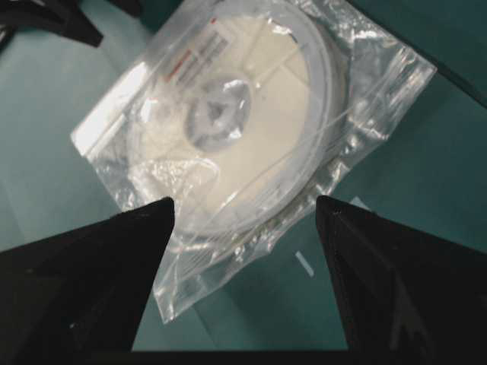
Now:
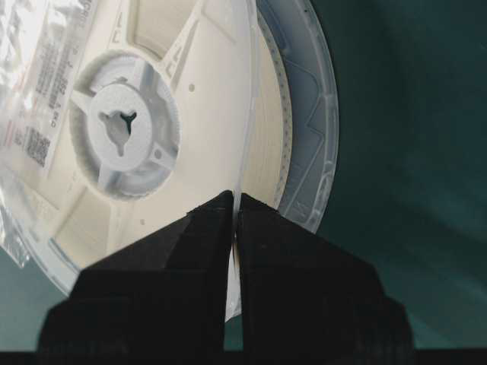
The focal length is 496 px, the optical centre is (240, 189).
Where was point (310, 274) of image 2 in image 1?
on the gripper
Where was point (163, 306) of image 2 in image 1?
on the gripper
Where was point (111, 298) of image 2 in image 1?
on the gripper
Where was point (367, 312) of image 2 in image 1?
on the gripper
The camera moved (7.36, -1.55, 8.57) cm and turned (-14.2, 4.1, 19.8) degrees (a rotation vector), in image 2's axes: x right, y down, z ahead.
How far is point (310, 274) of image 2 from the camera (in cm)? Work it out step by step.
In image 1: it moves with the camera, so can't triangulate
Depth ≈ 8.4 cm
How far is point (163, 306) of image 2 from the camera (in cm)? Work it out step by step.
In image 1: it moves with the camera, so can't triangulate
Depth ≈ 7.9 cm
